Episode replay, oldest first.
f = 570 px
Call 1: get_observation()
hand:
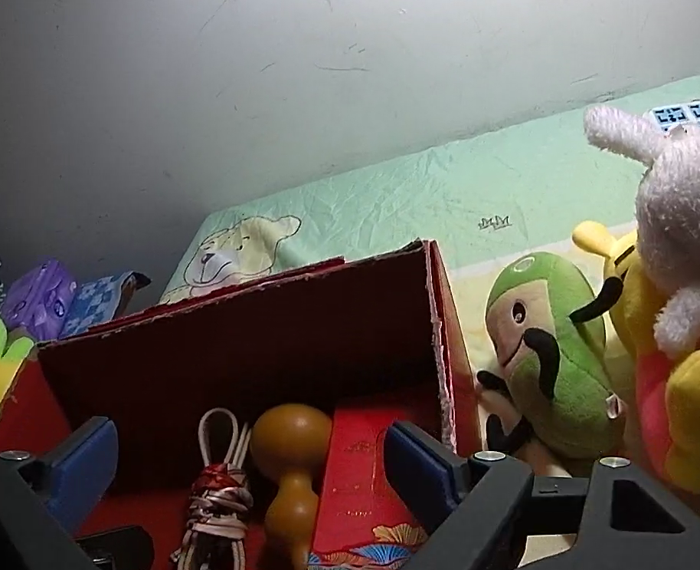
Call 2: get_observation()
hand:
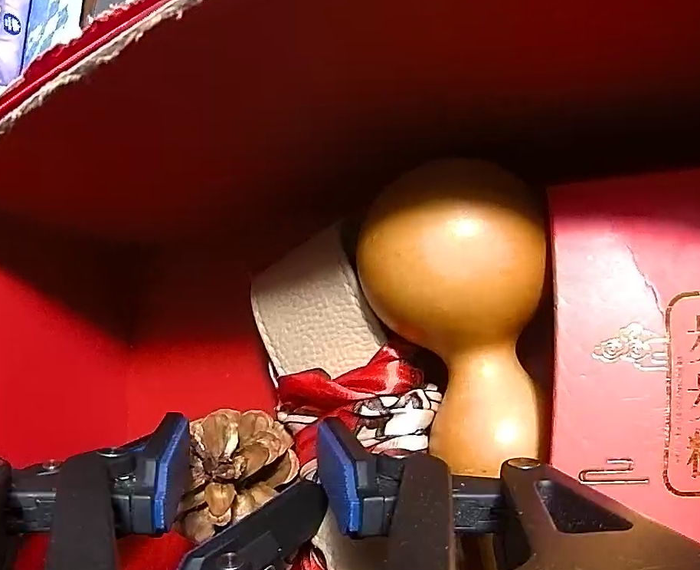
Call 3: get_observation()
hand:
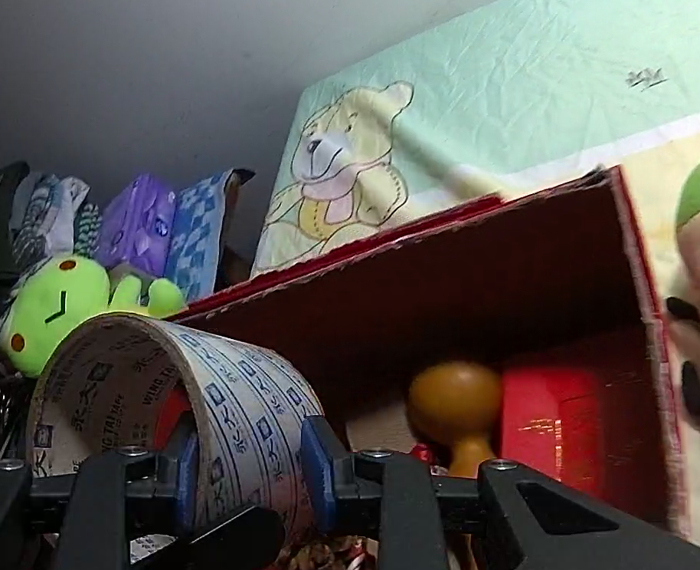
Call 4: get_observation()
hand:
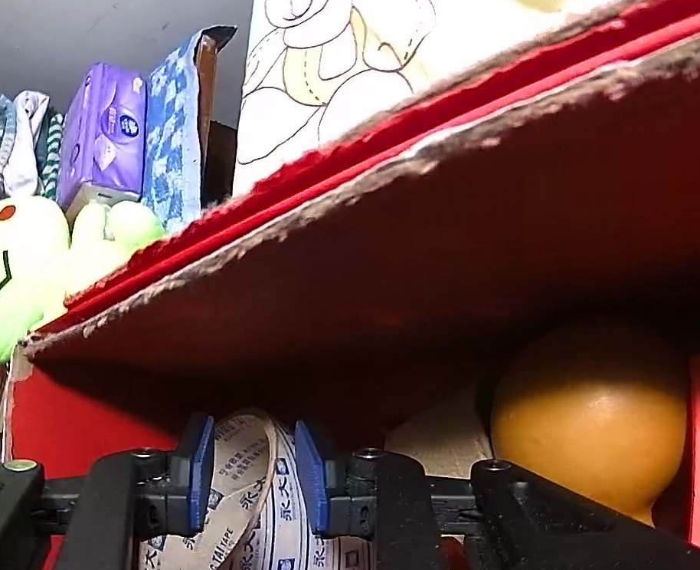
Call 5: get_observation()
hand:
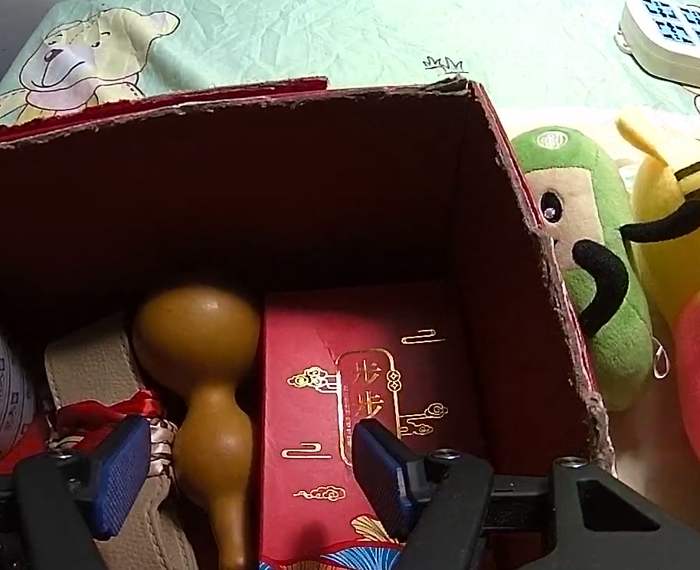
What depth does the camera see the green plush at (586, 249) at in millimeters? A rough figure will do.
Around 203 mm.
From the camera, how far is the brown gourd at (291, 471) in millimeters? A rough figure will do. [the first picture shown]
Roughly 325 mm.
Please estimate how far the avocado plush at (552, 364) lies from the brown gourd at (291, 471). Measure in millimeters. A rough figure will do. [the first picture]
roughly 161 mm
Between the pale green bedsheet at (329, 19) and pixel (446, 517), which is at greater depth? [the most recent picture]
The pale green bedsheet at (329, 19) is farther.
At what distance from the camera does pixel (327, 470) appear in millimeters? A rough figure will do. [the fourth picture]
Approximately 101 mm.
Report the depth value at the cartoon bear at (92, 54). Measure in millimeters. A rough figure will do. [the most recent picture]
That's 425 mm.
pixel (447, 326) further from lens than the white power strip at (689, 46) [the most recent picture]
no
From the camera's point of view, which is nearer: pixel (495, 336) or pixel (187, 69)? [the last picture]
Pixel (495, 336), I think.
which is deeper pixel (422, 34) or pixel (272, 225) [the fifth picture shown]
Probably pixel (422, 34).
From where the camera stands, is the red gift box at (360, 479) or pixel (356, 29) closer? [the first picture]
Should be the red gift box at (360, 479).
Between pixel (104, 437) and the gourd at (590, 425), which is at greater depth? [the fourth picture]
Pixel (104, 437) is deeper.
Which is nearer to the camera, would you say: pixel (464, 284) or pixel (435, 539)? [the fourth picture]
Pixel (435, 539) sits closer.
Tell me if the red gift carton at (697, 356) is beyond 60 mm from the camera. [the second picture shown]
yes
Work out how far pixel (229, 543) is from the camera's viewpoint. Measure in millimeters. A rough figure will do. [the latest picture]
Close to 189 mm.
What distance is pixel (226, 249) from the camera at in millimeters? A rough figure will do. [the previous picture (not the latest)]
Maybe 105 mm.
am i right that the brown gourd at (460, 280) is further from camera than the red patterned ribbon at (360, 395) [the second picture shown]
no
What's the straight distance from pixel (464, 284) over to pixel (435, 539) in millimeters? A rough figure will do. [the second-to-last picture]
Somewhere around 54 mm.
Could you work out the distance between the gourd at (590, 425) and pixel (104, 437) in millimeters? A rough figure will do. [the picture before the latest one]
It comes to 181 mm.
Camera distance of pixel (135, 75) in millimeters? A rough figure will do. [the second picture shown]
Depth: 112 mm.
